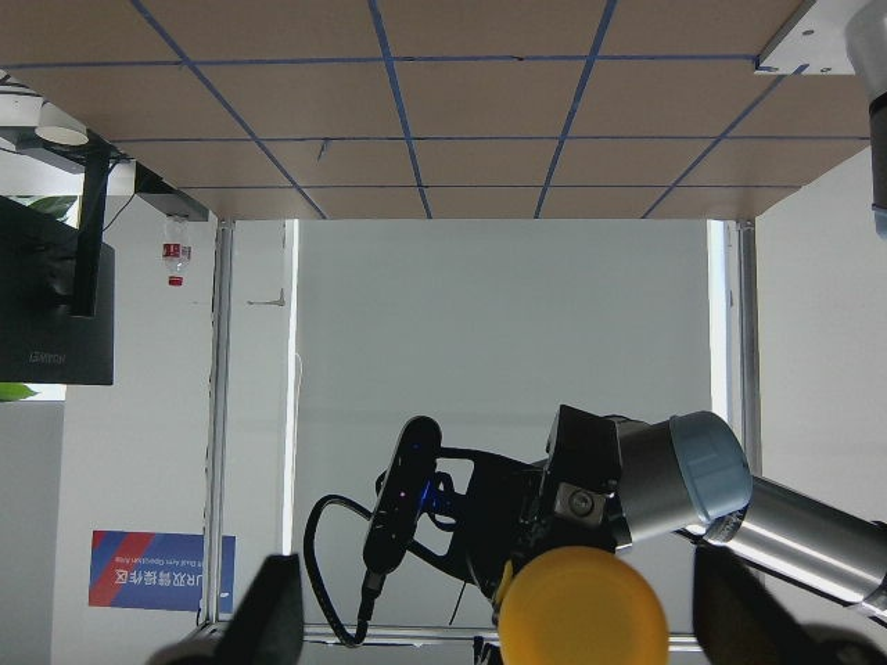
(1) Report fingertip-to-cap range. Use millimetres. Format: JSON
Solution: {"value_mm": 40}
